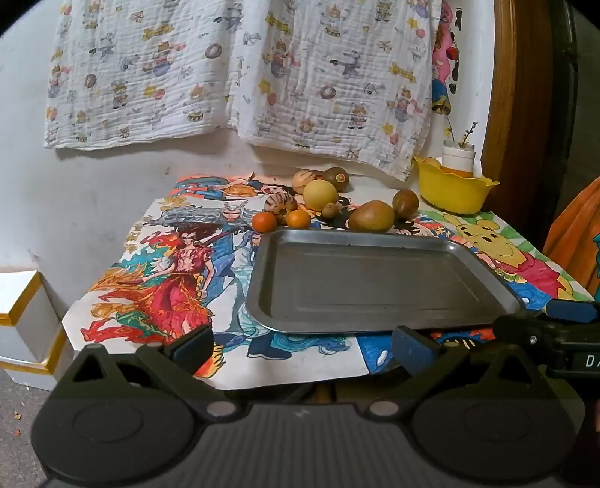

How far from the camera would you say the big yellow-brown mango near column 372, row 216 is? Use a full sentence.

Looking through the camera, the big yellow-brown mango near column 372, row 216 is about 397 mm away.

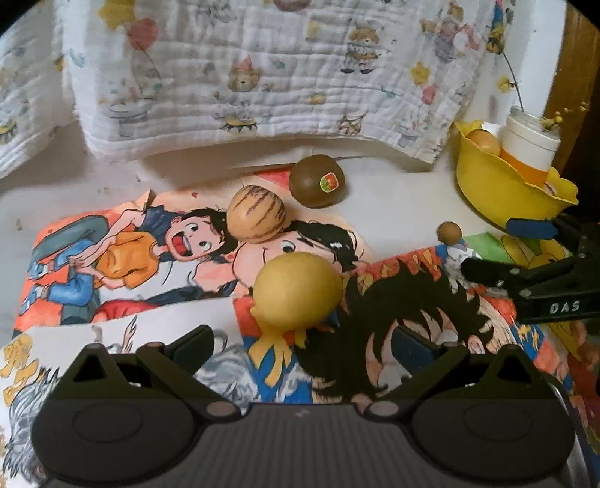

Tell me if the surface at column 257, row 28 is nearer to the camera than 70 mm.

No

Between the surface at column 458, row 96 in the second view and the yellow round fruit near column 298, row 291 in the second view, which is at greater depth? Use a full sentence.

Of the two, the surface at column 458, row 96 in the second view and the yellow round fruit near column 298, row 291 in the second view, the farther is the surface at column 458, row 96 in the second view.

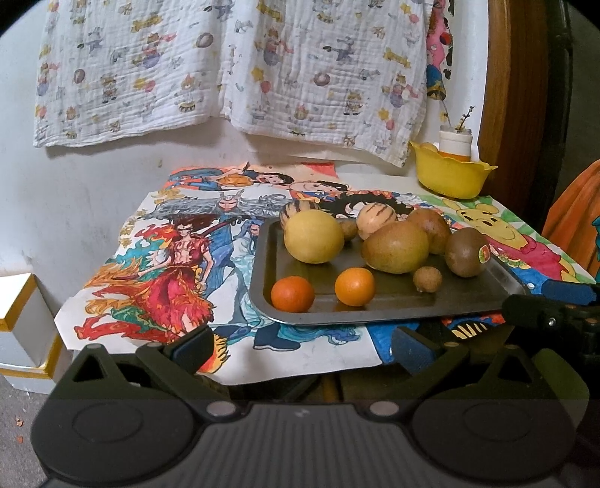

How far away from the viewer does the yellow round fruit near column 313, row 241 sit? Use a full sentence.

The camera depth at the yellow round fruit near column 313, row 241 is 268 mm.

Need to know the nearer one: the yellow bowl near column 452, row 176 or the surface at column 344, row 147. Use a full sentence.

Out of the yellow bowl near column 452, row 176 and the surface at column 344, row 147, closest to the camera is the yellow bowl near column 452, row 176.

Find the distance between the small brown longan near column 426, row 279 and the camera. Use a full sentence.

The small brown longan near column 426, row 279 is at a depth of 249 mm.

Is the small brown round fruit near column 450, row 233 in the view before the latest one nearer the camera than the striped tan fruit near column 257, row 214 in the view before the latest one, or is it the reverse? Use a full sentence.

Between the small brown round fruit near column 450, row 233 in the view before the latest one and the striped tan fruit near column 257, row 214 in the view before the latest one, the one more in the foreground is the striped tan fruit.

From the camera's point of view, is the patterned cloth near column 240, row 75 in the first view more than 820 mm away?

No

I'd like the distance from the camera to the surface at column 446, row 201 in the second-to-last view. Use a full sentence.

The image puts the surface at column 446, row 201 in the second-to-last view at a depth of 348 mm.

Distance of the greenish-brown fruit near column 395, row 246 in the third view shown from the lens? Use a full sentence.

The distance between the camera and the greenish-brown fruit near column 395, row 246 in the third view shown comes out to 261 mm.

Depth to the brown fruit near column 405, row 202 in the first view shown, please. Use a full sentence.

Measured from the camera, the brown fruit near column 405, row 202 in the first view shown is 487 mm away.

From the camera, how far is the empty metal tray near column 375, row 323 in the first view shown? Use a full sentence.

The range from the camera to the empty metal tray near column 375, row 323 in the first view shown is 222 mm.

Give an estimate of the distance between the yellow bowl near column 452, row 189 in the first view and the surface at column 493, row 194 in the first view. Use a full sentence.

Between the yellow bowl near column 452, row 189 in the first view and the surface at column 493, row 194 in the first view, the distance is 185 mm.

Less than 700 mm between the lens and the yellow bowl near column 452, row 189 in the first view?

Yes

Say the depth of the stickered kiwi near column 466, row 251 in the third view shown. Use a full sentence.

Relative to the camera, the stickered kiwi near column 466, row 251 in the third view shown sits at a depth of 265 mm.

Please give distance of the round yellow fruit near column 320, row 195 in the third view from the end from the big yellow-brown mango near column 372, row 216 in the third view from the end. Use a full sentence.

As the crow flies, the round yellow fruit near column 320, row 195 in the third view from the end to the big yellow-brown mango near column 372, row 216 in the third view from the end is 110 mm.

